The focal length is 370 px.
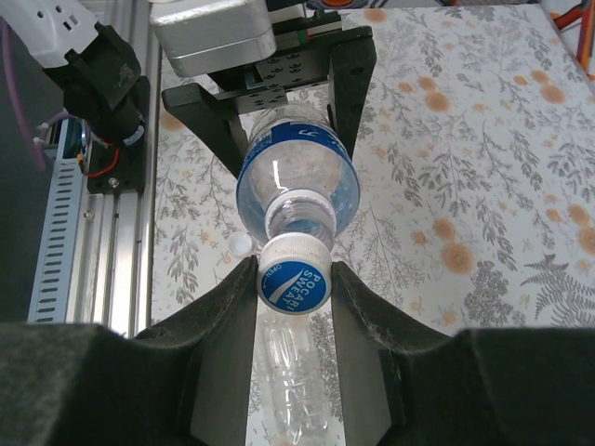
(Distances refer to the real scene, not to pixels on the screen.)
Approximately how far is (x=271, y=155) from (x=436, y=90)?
51.1 cm

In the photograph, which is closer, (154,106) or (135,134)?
(135,134)

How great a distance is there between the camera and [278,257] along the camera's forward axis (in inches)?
5.09

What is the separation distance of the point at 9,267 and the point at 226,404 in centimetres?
47.5

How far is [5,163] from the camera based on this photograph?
19.12 inches

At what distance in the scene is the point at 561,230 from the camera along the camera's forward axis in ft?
1.616

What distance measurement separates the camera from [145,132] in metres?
0.513

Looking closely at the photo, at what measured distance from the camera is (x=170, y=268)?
0.439 meters

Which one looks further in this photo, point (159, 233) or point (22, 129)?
point (22, 129)

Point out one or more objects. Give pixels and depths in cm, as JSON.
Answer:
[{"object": "loose white cap", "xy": [241, 245], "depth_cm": 45.5}]

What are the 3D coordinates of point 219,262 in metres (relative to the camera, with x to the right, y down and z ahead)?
(-0.097, 0.050, 0.446)

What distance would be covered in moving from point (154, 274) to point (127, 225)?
78 mm

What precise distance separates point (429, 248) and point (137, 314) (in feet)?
1.192

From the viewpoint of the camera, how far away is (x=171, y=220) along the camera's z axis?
18.32 inches

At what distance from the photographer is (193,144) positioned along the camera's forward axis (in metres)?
0.517

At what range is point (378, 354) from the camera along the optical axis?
0.062 metres

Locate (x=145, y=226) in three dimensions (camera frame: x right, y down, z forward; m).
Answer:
(-0.194, 0.006, 0.460)
